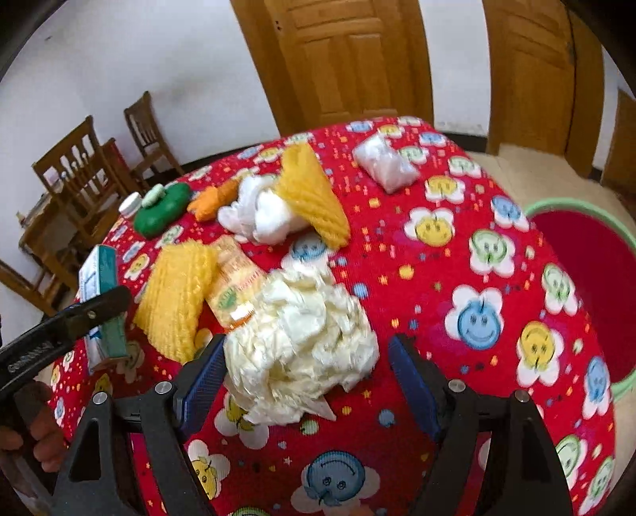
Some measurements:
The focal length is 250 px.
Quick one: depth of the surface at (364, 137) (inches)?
10.6 inches
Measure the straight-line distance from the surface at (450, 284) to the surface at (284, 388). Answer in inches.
4.1 inches
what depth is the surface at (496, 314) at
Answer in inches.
4.2 inches
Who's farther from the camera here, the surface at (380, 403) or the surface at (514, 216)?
the surface at (514, 216)
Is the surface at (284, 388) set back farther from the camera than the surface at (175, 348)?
no
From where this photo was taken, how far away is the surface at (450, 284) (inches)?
5.0 inches
